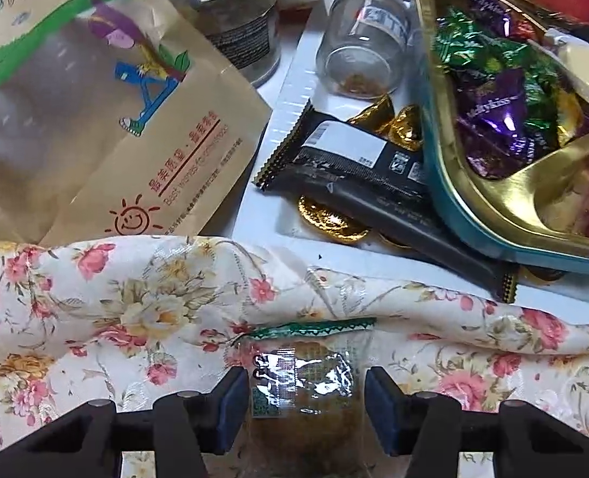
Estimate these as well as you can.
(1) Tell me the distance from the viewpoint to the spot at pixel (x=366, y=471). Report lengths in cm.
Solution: 16.8
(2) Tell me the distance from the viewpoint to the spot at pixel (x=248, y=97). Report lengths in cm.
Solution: 22.5
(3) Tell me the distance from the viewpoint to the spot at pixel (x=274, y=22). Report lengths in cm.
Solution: 24.2
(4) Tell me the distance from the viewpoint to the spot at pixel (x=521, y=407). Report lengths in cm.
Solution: 8.4
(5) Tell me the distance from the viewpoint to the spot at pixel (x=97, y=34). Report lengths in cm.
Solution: 16.2
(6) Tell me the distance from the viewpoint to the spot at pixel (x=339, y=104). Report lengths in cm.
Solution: 24.0
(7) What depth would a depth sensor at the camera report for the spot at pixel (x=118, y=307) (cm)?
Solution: 16.2
